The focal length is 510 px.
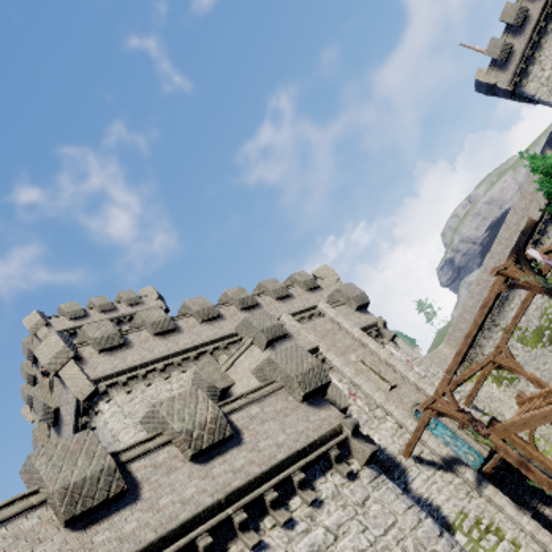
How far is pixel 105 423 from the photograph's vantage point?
79.4 ft

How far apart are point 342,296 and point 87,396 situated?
46.3 ft

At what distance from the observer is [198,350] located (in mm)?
28638

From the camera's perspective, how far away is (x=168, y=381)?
26.5 metres

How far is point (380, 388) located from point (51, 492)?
16400mm

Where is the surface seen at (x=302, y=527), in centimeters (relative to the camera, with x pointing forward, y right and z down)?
(1270, 73, 634)

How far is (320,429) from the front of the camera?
15.0 m

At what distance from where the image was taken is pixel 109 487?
11.7 m

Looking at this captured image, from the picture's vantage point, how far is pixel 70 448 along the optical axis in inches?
479

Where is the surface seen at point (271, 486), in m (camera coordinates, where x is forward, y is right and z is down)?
(13.05, -0.05, 5.41)

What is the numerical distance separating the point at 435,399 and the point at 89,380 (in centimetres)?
1574

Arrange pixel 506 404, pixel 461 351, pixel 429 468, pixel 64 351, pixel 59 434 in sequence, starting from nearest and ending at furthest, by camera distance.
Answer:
1. pixel 461 351
2. pixel 429 468
3. pixel 64 351
4. pixel 59 434
5. pixel 506 404

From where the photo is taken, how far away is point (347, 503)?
1355 centimetres

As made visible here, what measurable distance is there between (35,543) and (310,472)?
264 inches

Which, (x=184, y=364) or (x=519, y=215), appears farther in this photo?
(x=519, y=215)

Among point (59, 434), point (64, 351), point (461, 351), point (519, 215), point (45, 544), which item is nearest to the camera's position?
point (45, 544)

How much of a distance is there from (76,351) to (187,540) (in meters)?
16.7

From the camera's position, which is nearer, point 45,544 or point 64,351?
point 45,544

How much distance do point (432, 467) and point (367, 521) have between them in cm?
877

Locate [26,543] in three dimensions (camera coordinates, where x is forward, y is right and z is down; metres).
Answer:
(10.72, -4.85, 5.30)

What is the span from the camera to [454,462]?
20.6 meters

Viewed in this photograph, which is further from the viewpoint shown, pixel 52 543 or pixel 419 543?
pixel 419 543

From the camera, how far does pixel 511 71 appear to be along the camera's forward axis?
1473 inches
